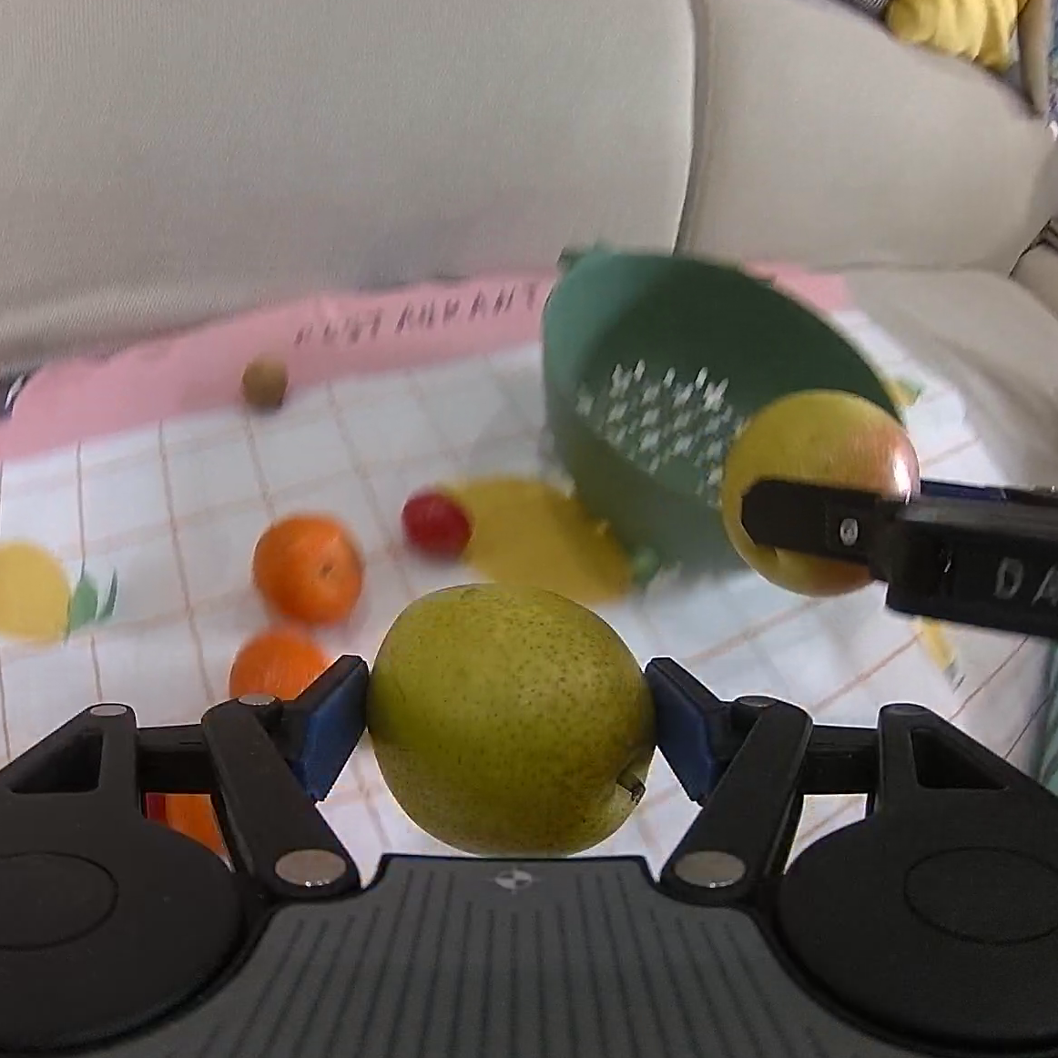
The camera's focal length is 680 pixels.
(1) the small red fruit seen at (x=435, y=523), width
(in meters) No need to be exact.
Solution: Maybe 0.03m.
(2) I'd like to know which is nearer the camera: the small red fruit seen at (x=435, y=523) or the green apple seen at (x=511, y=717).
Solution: That would be the green apple.
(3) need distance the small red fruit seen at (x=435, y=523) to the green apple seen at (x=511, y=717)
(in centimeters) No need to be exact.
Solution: Straight line: 19cm.
